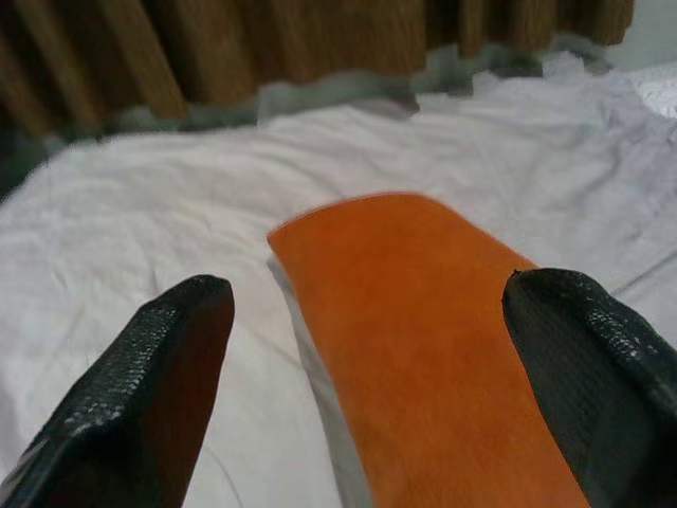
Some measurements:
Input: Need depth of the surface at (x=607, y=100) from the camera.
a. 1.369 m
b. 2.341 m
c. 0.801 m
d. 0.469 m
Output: c
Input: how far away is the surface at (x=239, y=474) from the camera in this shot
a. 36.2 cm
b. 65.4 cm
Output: a
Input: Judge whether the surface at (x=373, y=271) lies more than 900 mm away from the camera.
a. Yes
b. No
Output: b
